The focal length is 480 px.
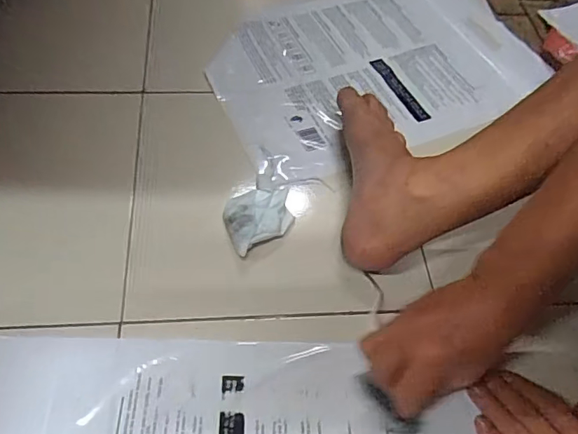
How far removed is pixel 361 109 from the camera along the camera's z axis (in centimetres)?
52.3

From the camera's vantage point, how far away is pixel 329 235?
50.8 centimetres

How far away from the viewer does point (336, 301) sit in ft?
1.530

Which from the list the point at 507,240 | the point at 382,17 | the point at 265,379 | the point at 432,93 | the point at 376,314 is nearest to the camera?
the point at 507,240

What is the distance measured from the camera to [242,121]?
570 millimetres

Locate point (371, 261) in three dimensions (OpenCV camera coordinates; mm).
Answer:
(76, 42, 451)

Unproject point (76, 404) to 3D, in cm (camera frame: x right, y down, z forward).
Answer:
(-17.6, 15.6, 39.0)

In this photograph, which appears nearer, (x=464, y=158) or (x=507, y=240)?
(x=507, y=240)

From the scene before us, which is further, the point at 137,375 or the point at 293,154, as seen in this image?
the point at 293,154

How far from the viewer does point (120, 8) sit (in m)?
0.943

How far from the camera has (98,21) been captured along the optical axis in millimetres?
938

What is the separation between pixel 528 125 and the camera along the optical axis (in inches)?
16.15

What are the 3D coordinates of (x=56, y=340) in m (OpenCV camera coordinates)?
(-0.206, 0.109, 0.416)

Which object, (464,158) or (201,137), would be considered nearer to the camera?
(464,158)

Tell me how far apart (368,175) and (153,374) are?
0.269 meters

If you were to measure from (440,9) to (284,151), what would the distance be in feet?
1.229

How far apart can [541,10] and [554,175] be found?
1.639 feet

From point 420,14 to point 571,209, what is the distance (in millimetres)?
471

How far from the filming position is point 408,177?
446mm

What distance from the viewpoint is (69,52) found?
3.247 ft

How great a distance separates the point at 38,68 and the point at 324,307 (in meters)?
0.880

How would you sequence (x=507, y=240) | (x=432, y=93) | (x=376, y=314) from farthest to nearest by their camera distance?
(x=432, y=93), (x=376, y=314), (x=507, y=240)

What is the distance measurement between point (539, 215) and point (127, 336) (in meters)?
0.353
